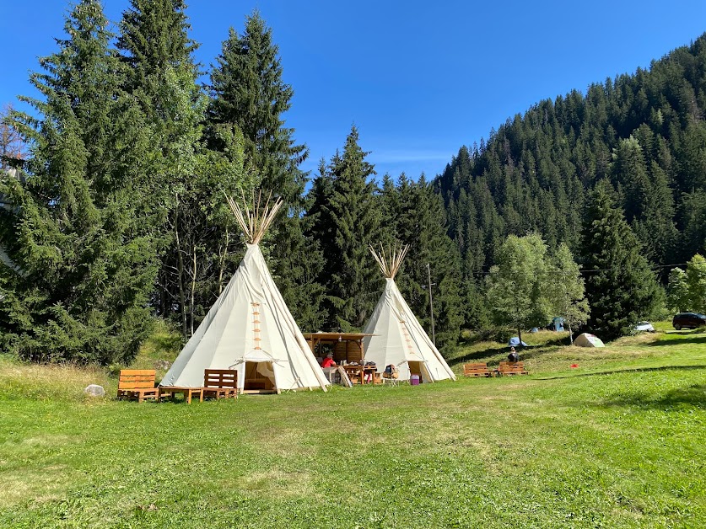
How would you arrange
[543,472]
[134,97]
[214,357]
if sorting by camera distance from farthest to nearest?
1. [134,97]
2. [214,357]
3. [543,472]

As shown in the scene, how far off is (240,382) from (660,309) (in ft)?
140

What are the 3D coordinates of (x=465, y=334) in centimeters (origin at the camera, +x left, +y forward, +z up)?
(-1202, 4966, -755)

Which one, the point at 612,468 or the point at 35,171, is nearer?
the point at 612,468

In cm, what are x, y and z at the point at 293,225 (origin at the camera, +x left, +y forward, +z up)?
(331, 2558, 217)

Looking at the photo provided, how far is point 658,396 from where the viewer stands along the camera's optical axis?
9070mm

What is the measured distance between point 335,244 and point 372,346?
1081 centimetres

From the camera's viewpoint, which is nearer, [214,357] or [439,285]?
[214,357]

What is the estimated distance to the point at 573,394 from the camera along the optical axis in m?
10.5

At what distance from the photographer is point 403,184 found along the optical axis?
39875 millimetres

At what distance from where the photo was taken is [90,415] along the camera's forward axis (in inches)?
364

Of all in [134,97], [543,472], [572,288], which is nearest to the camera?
[543,472]

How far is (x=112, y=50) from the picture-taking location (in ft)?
62.5

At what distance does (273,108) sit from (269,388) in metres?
17.1

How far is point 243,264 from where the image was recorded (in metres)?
16.0

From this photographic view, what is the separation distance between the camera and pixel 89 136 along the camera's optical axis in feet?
56.5

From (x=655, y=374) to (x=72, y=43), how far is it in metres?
22.7

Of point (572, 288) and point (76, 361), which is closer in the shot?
point (76, 361)

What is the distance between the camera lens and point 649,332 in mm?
35500

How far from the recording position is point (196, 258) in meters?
24.3

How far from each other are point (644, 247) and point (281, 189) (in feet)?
216

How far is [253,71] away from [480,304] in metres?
36.4

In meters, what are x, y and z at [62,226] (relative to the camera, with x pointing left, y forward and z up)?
(10.11, 16.14, 1.34)
